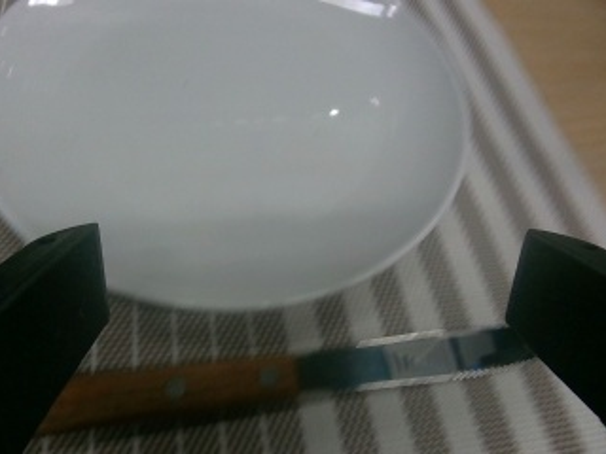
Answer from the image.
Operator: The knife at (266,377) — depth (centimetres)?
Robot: about 12.4 centimetres
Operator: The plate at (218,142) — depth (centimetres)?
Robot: about 17.3 centimetres
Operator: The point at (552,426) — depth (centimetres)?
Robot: about 14.3 centimetres
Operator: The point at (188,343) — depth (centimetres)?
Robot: about 13.5 centimetres
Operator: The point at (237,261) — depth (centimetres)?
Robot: about 14.2 centimetres
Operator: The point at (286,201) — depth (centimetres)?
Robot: about 16.4 centimetres
